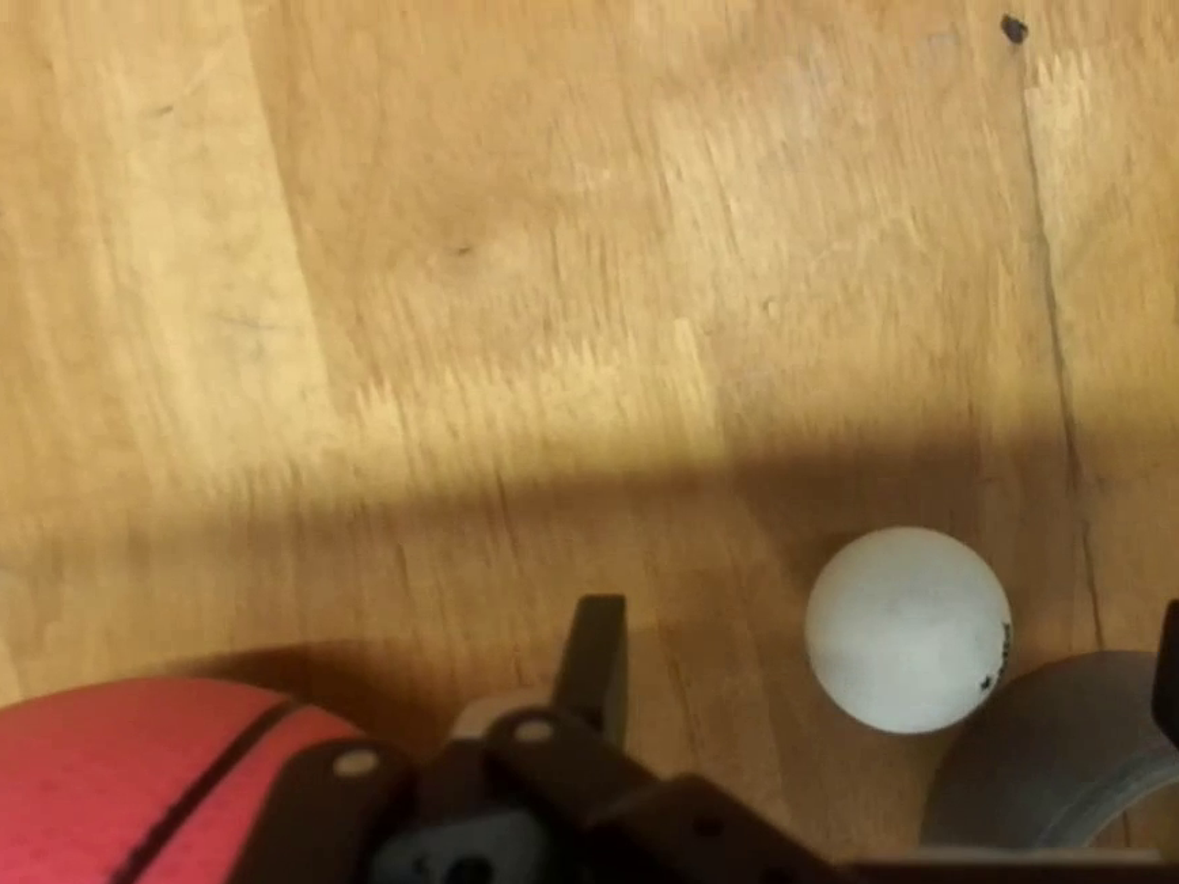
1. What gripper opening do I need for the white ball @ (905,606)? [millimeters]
~36 millimeters.
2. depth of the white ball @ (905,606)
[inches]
~6.9 inches.
